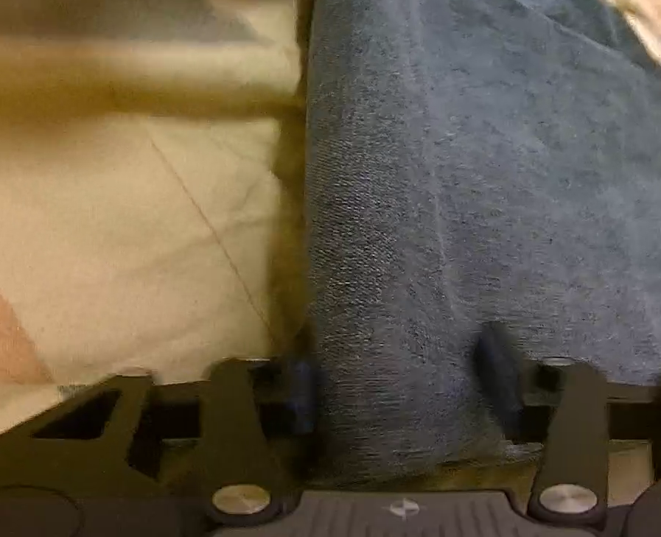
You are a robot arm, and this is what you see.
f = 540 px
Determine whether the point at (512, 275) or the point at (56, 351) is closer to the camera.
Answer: The point at (56, 351)
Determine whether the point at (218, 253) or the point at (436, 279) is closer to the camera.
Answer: The point at (436, 279)
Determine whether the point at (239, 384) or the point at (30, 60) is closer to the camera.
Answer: The point at (239, 384)
